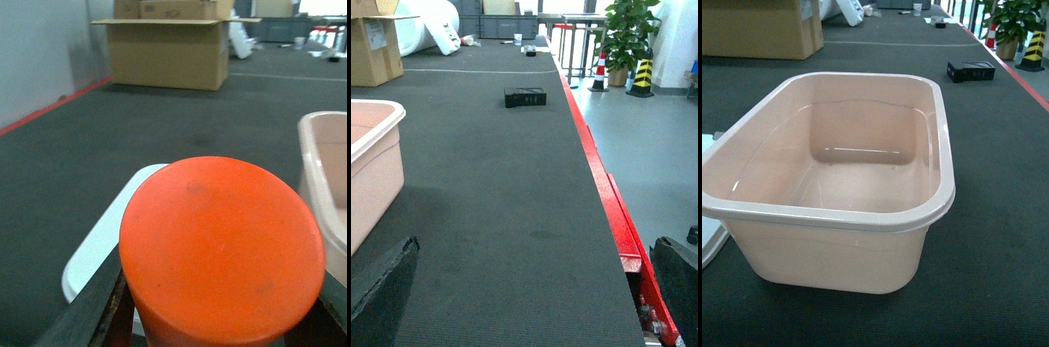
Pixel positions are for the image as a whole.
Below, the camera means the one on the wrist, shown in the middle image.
**Question:** distance from camera to the point at (371, 138) (mm)?
**Answer:** 340 millimetres

**Question:** For the point at (396, 152) and the point at (438, 121), which is farther from the camera?
**Answer:** the point at (438, 121)

**Question:** Give me the depth of the point at (485, 301). Answer in mm.
**Answer:** 319 millimetres

**Question:** If I'm looking through this camera, how far away is the point at (446, 33) (mm)?
**Answer:** 1902 millimetres

